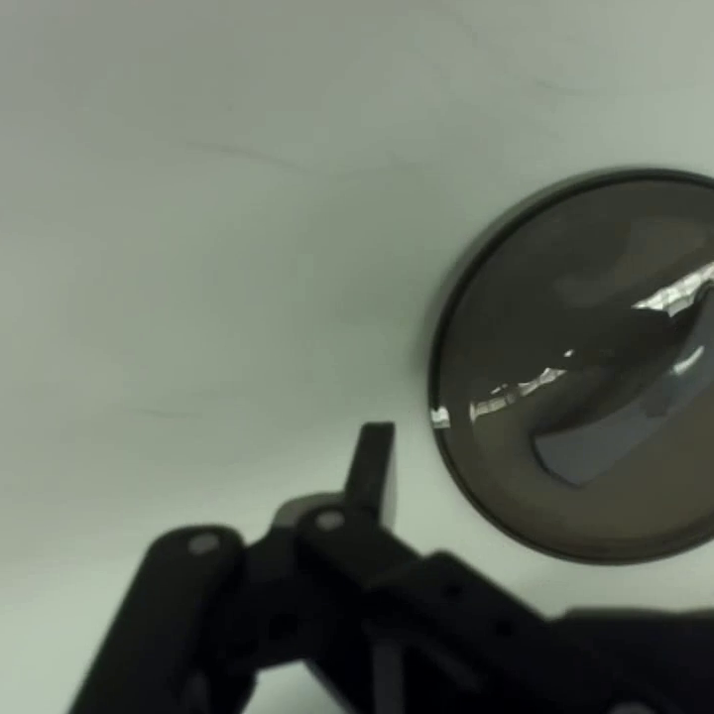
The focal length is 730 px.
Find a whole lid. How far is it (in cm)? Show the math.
Pixel: (559, 298)
Opposite edges: (631, 169), (631, 563)
Span in pixels = 563 - 169 = 394 px
Real span ~ 11.7 cm
Depth = focal length * real span / span in pixels = 730 * 11.7 / 394 = 21.7 cm
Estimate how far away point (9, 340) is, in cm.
18.9
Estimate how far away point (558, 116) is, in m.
0.19
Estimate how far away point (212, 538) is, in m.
0.11
